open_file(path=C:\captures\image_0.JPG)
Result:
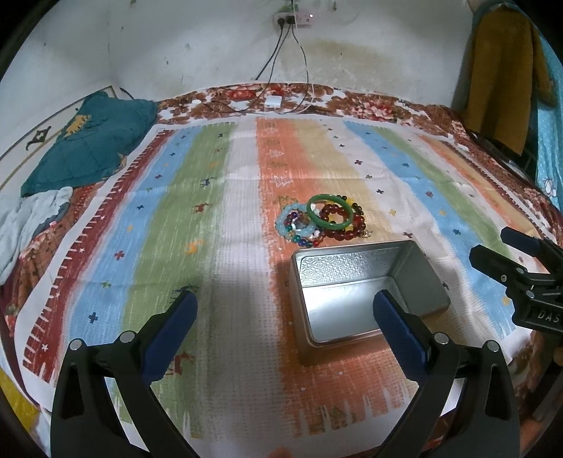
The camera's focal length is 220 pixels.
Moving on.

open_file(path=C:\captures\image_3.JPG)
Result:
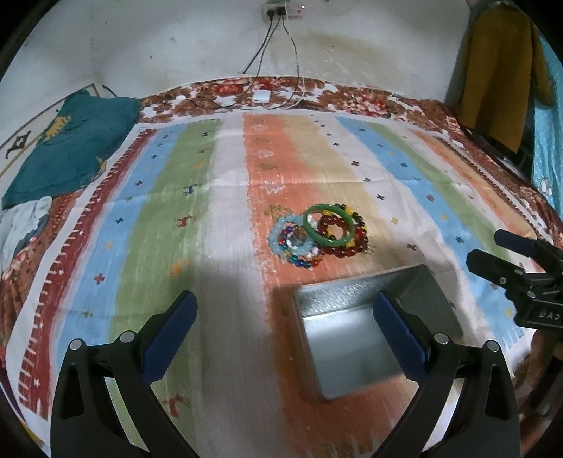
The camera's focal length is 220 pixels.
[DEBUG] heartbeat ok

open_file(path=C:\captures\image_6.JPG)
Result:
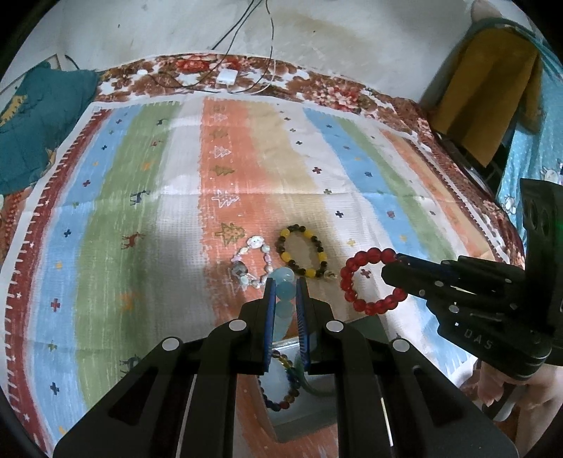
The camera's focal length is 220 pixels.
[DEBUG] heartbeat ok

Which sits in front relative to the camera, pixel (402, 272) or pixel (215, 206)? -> pixel (402, 272)
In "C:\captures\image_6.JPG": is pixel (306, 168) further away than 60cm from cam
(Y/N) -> N
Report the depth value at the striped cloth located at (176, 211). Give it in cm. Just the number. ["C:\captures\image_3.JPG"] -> 30.9
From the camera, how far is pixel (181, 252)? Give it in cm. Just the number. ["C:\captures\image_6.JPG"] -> 25.4
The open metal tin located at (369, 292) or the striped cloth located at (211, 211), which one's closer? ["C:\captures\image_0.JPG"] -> open metal tin
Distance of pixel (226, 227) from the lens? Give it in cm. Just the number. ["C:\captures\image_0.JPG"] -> 31.1
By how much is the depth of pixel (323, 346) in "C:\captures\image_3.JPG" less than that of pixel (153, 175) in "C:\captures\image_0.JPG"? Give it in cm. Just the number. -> 23.4
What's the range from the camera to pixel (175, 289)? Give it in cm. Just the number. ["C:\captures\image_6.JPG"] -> 22.5
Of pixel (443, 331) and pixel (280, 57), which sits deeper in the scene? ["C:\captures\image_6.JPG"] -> pixel (280, 57)
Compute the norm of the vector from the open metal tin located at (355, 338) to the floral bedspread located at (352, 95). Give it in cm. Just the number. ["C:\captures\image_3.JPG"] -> 99.3
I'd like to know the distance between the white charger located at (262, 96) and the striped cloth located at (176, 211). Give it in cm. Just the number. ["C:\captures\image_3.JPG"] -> 69.1
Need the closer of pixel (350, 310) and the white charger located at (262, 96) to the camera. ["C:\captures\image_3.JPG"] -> pixel (350, 310)
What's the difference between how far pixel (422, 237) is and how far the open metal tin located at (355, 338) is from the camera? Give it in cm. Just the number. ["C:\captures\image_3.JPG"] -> 10.8
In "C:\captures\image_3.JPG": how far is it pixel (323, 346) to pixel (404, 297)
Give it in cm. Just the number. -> 10.8
